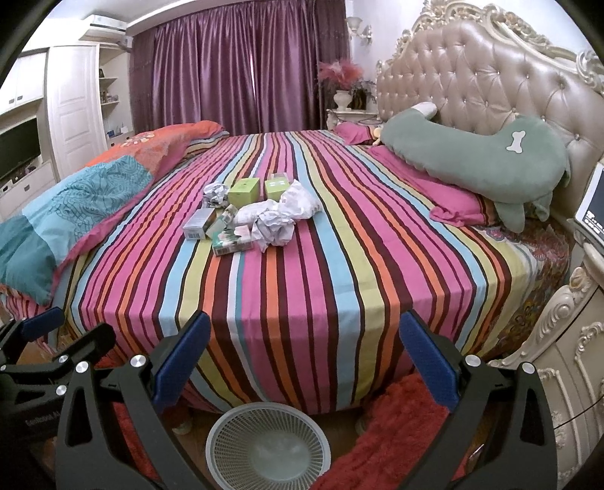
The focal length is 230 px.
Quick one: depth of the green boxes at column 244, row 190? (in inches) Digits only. 20.0
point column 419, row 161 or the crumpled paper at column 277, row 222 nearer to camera crumpled paper at column 277, row 222
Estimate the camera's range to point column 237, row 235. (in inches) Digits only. 15.8
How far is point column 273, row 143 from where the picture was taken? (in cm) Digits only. 119.1
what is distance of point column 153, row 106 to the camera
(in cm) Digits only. 212.8
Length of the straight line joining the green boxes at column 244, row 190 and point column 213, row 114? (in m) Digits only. 2.631
